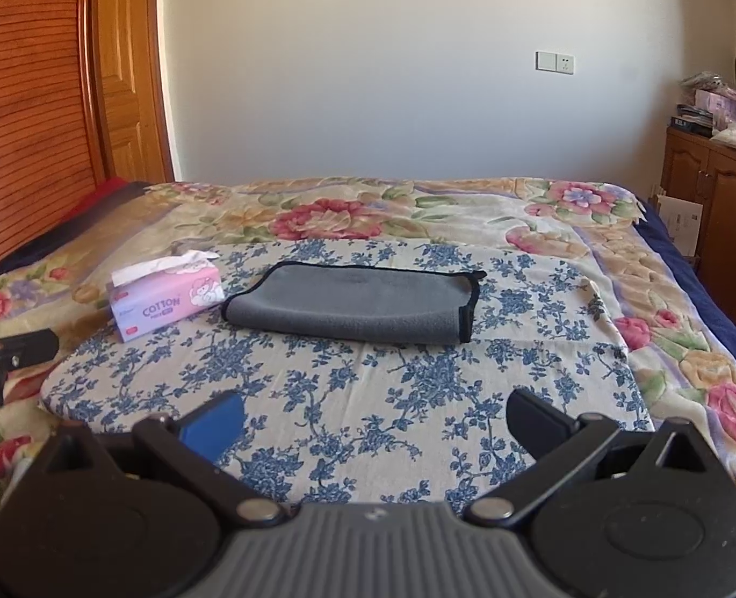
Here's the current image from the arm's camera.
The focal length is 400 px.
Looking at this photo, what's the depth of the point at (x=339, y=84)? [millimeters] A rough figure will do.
1598 mm
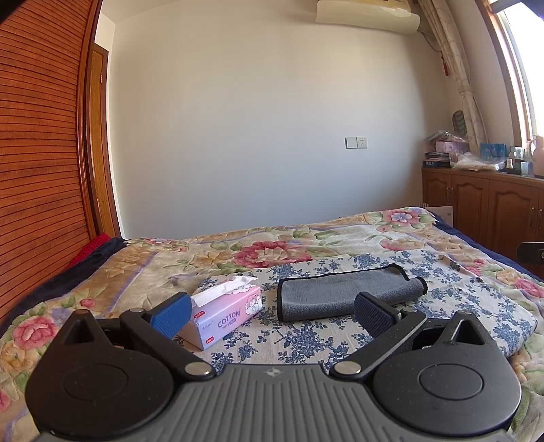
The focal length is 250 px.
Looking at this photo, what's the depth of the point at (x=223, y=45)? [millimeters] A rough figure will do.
1488 mm
